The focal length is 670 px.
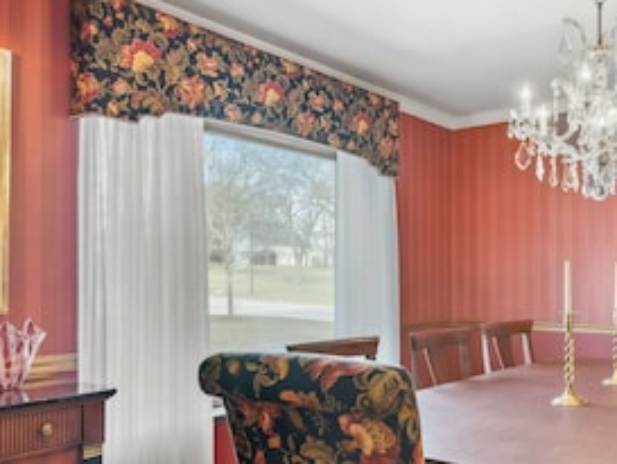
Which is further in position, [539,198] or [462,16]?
[539,198]

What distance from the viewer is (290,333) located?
388 centimetres

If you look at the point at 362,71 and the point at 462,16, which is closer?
the point at 462,16

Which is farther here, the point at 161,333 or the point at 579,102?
the point at 161,333

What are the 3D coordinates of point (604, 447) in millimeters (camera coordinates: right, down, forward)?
(724, 524, 1517)

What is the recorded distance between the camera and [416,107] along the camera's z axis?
478 centimetres

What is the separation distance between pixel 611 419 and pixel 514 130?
1.38 meters

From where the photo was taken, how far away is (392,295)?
4.31 metres

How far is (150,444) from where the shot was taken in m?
2.99

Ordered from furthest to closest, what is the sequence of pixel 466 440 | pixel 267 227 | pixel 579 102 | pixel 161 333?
1. pixel 267 227
2. pixel 161 333
3. pixel 579 102
4. pixel 466 440

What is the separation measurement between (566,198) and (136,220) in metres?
2.92

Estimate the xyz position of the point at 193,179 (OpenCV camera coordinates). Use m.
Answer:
(-0.50, -0.23, 3.23)

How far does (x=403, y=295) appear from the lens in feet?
15.0

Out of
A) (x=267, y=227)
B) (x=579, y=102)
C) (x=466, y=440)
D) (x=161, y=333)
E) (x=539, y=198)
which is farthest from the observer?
(x=539, y=198)

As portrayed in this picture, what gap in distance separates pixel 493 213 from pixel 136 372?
9.64 feet

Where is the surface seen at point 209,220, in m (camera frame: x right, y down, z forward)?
(-0.47, -0.05, 3.48)

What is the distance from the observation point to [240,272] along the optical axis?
11.9 ft

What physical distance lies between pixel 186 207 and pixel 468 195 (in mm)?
2557

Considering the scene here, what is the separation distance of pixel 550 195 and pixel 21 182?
333 centimetres

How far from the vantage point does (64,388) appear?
242 centimetres

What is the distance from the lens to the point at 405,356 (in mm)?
4424

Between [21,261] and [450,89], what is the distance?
2824 mm

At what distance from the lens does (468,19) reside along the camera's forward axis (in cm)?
320
